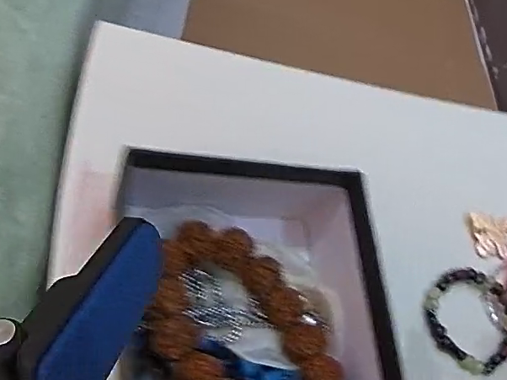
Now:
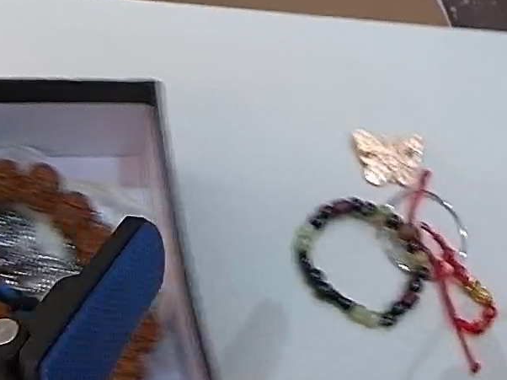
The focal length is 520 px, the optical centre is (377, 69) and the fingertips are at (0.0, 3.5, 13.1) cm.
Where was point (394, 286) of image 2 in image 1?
[494, 342]
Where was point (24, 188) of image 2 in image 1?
[224, 251]
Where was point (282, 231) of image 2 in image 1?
[414, 291]
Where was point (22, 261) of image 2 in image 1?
[209, 313]
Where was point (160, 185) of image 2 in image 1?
[358, 260]
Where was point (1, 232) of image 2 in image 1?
[193, 287]
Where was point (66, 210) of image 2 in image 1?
[261, 272]
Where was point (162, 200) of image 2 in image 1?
[353, 272]
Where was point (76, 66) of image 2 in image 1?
[232, 126]
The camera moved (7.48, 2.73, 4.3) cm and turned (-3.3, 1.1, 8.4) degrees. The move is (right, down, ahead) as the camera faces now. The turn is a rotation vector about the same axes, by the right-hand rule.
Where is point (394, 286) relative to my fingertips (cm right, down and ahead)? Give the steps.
Match in image 1: (494, 342)
Lens distortion: too large to triangulate
Depth by eye ~ 23.2 cm
Right of the camera ~ 0.8 cm
Down from the camera ~ 10.4 cm
From the fingertips = (right, down, depth) - fingertips = (0.8, 10.4, 23.2) - (0.0, 3.5, 13.1) = (0.8, 6.9, 10.1) cm
Between the fingers? no
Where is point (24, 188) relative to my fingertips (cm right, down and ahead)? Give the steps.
Match in image 1: (224, 251)
Lens distortion: too large to triangulate
Depth by eye ~ 15.8 cm
Right of the camera ~ -13.2 cm
Down from the camera ~ 4.5 cm
From the fingertips = (right, down, depth) - fingertips = (-13.2, 4.5, 15.8) - (0.0, 3.5, 13.1) = (-13.2, 1.0, 2.7) cm
Between the fingers? no
